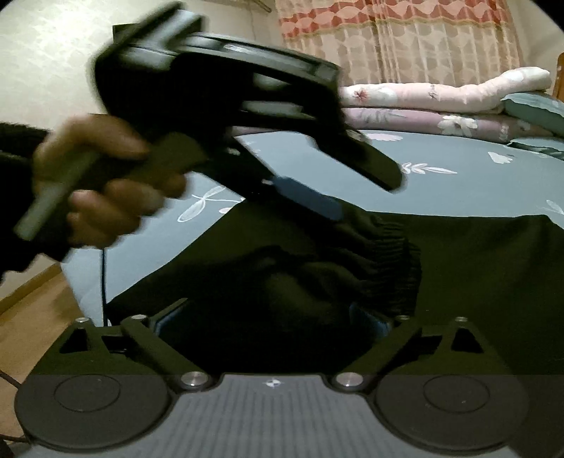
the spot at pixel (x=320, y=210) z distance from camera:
0.195 m.
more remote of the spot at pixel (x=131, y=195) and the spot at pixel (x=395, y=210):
The spot at pixel (x=395, y=210).
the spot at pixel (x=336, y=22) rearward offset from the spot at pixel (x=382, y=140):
1.144 m.
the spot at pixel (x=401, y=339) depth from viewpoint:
0.073 m.
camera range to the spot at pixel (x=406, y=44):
1.603 m.
